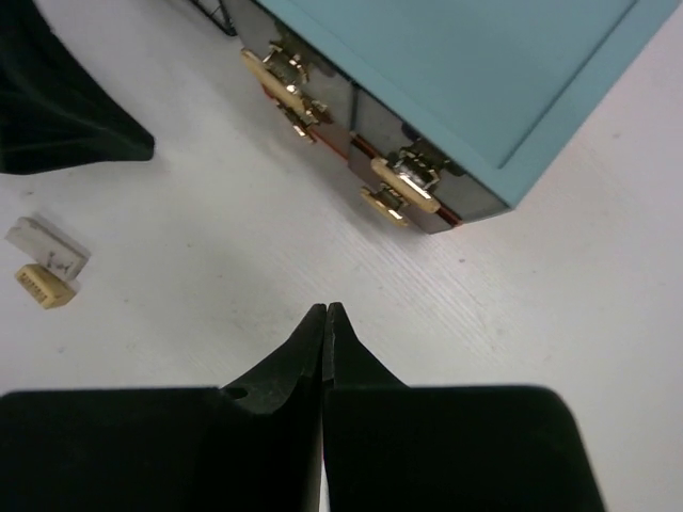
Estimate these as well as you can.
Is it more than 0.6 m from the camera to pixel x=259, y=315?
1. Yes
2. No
2
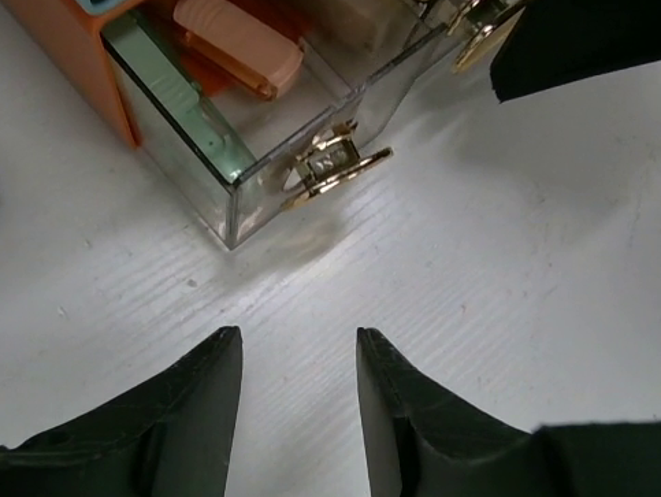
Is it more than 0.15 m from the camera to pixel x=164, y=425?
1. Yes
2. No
2
